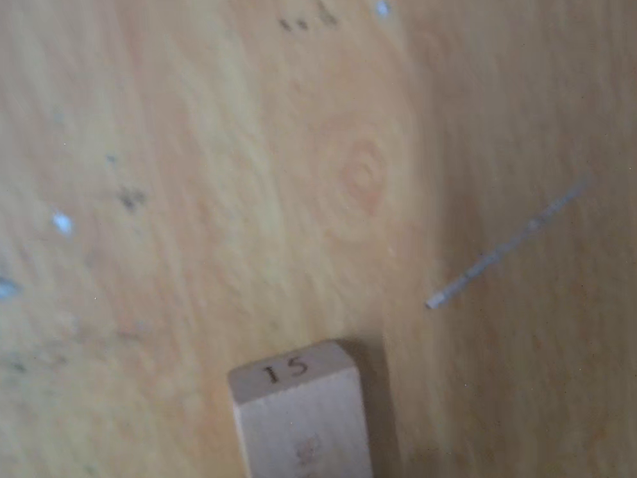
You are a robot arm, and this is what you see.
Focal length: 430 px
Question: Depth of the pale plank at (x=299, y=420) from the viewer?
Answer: ~3.1 in

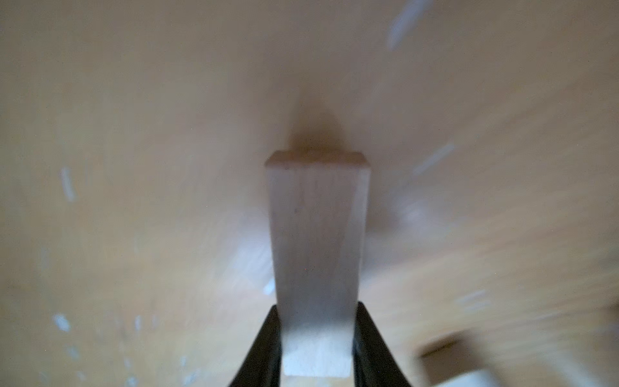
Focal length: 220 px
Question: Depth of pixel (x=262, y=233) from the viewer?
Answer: ~3.8 in

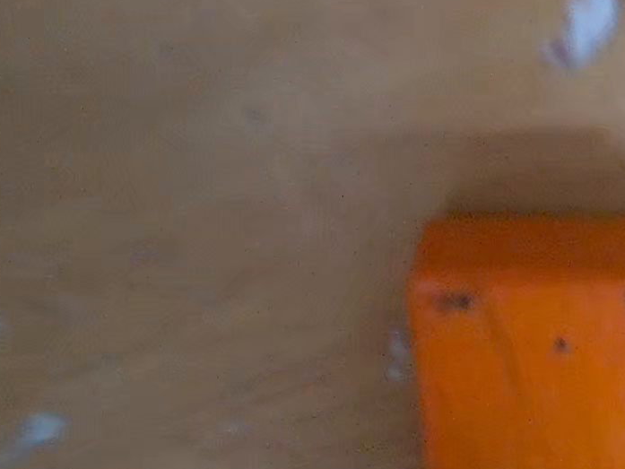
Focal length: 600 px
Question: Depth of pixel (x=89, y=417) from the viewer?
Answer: ~3.3 in

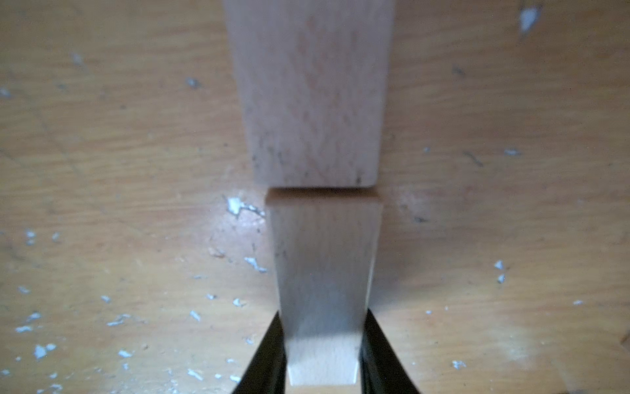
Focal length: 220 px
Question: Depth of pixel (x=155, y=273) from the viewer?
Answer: ~3.4 in

